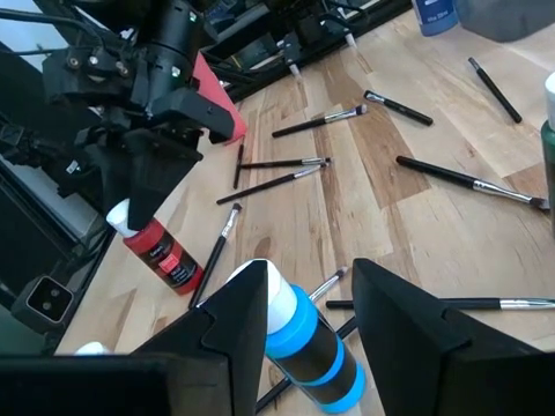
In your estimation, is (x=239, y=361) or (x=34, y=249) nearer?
(x=239, y=361)

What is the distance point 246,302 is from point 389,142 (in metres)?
0.33

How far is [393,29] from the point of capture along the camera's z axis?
0.60m

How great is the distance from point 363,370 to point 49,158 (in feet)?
2.73

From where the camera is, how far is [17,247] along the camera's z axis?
2338 millimetres

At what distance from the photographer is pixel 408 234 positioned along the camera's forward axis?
0.27 meters

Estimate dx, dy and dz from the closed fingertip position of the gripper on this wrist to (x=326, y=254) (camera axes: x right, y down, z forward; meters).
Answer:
(0.028, 0.019, 0.191)

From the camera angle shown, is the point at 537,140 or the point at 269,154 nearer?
the point at 537,140

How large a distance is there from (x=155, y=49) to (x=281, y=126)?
24.6 cm

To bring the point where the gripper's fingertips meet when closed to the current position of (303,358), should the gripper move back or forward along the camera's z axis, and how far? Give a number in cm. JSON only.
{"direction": "forward", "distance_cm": 6.4}

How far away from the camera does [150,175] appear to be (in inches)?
11.81

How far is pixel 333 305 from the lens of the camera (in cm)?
25.6

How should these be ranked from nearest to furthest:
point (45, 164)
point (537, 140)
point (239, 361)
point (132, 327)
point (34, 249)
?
point (239, 361) → point (537, 140) → point (132, 327) → point (45, 164) → point (34, 249)

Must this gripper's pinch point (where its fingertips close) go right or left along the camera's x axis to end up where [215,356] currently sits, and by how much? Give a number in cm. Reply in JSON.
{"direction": "left", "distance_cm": 2.1}

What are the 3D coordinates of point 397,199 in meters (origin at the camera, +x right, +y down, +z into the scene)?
(0.098, -0.007, 0.305)

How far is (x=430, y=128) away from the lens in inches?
13.89

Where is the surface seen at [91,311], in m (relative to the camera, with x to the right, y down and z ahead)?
(-0.209, 0.116, 0.420)

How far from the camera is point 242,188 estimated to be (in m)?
0.45

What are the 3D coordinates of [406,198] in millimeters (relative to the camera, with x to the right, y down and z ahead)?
(104, -8, 301)

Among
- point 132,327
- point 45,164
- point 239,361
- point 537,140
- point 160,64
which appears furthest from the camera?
point 45,164

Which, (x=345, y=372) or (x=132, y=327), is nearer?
(x=345, y=372)

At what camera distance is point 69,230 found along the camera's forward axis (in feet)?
8.53

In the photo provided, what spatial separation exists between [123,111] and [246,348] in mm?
286

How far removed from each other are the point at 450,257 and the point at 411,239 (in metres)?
0.03

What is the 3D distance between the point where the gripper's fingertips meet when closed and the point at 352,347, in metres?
0.14

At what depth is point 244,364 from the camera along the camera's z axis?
68 mm

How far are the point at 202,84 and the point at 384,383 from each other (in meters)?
0.51
